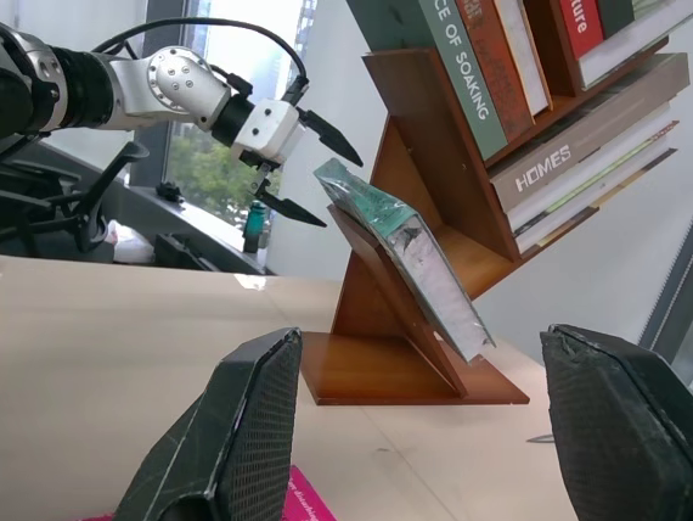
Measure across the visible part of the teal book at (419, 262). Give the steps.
Real span ~ 23.2 cm
Endpoints: (338, 160), (485, 345)
Apparent span = sqrt((485 - 338)**2 + (345 - 160)**2) = 236 px
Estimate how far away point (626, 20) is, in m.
0.426
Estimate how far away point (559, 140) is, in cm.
45.5
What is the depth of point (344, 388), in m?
0.478
